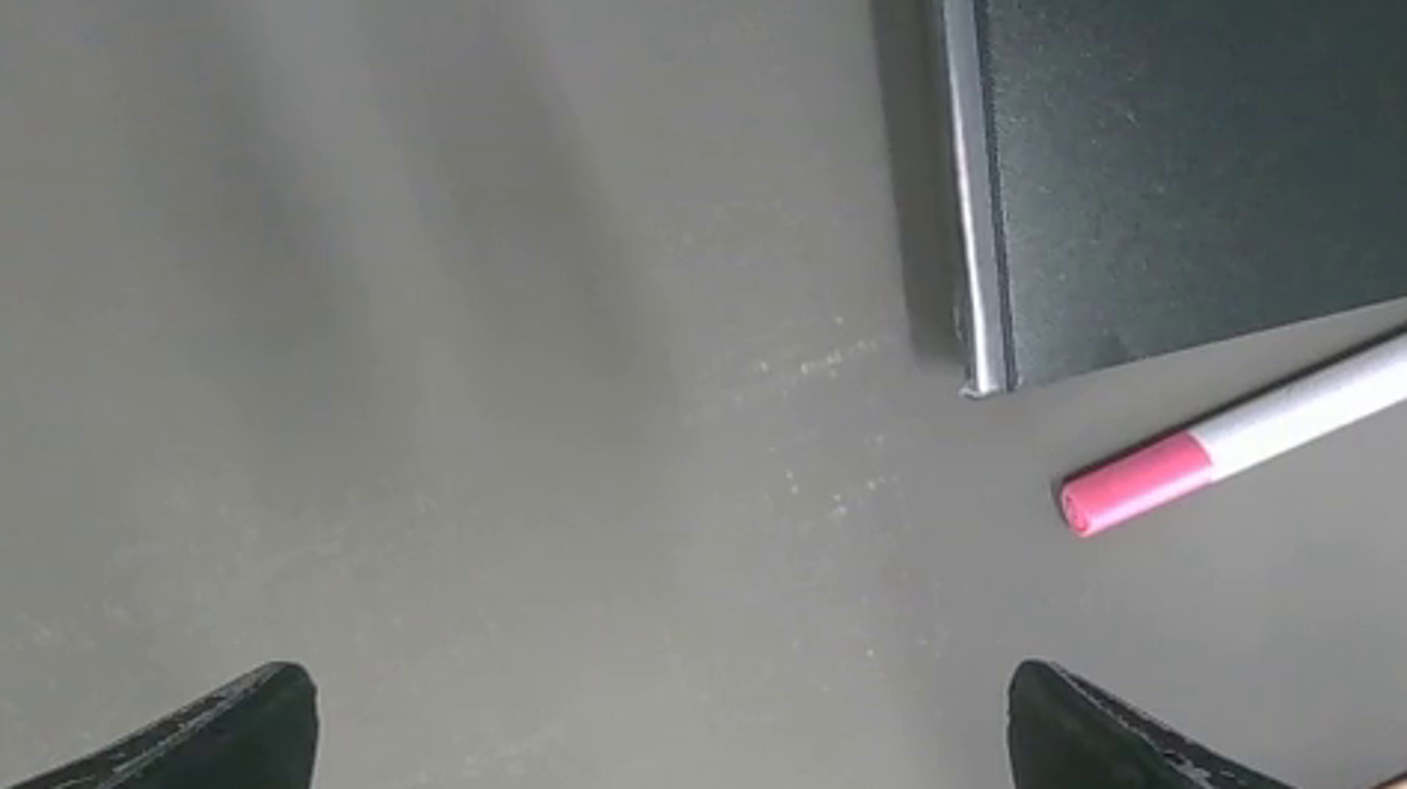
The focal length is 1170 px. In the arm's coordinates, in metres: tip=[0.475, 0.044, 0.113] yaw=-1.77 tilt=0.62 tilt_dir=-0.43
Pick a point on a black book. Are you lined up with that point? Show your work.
Black book: at (1283, 75)
Where the gripper would land if lowered vertically: (591, 505)
Error right in the image ≈ 0.129 m
Error up in the image ≈ 0.084 m
Image right, in the arm's axes = (cos(yaw), sin(yaw)) = (cos(-1.77), sin(-1.77)) = (-0.198, -0.980)
Image up, in the arm's axes = (-sin(yaw), cos(yaw)) = (0.980, -0.198)
Move = error right × image right + error up × image up = 0.129 × (-0.198, -0.980) + 0.084 × (0.980, -0.198) = (0.057, -0.143) m
New position = tip + move = (0.475, 0.044) + (0.057, -0.143) = (0.532, -0.099) m
Length of the move = √(0.057² + (-0.143)²) = 0.154 m
Lined up (within 0.02 m)? 0.154 ≥ 0.02, so no
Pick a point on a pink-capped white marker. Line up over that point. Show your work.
Pink-capped white marker: at (1328, 401)
Where the gripper would land if lowered vertically: (591, 505)
Error right in the image ≈ 0.160 m
Error up in the image ≈ 0.020 m
Image right, in the arm's axes = (cos(yaw), sin(yaw)) = (cos(-1.77), sin(-1.77)) = (-0.198, -0.980)
Image up, in the arm's axes = (-sin(yaw), cos(yaw)) = (0.980, -0.198)
Move = error right × image right + error up × image up = 0.160 × (-0.198, -0.980) + 0.020 × (0.980, -0.198) = (-0.012, -0.161) m
New position = tip + move = (0.475, 0.044) + (-0.012, -0.161) = (0.463, -0.117) m
Length of the move = √((-0.012)² + (-0.161)²) = 0.161 m
Already lined up (within 0.02 m)? 0.161 ≥ 0.02, so no
